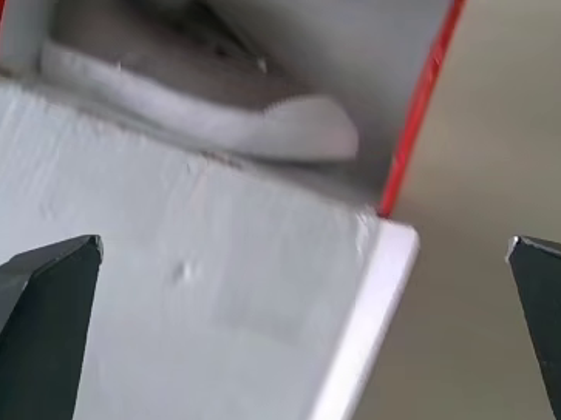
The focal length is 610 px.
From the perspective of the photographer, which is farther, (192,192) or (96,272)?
(192,192)

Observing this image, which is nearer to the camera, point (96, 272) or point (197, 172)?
point (96, 272)

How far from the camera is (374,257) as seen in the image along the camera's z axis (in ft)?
0.713

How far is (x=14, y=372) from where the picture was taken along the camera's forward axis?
68 mm

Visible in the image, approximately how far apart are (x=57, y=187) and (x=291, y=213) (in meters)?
0.091

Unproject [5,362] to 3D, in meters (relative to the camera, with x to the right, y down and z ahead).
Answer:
(-0.031, 0.017, 0.066)

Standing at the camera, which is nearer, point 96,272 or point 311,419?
point 96,272

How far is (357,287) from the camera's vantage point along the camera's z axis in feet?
0.712

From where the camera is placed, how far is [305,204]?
22.1 cm

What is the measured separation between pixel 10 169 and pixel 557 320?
0.682 ft

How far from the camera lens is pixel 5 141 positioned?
9.26 inches

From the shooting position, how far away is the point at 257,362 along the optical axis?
0.716ft

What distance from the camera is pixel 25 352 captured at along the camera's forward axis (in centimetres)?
7.0

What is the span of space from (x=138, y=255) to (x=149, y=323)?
26 millimetres

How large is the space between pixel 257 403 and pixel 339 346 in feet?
0.118

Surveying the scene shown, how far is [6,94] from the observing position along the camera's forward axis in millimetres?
237

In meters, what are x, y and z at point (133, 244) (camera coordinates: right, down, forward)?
(-0.055, 0.013, 0.227)

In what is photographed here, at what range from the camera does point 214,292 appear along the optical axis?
0.222 metres

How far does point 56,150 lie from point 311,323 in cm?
11.8

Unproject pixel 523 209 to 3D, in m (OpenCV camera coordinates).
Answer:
(0.122, 0.000, 0.310)

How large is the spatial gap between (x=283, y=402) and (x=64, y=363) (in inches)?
5.71
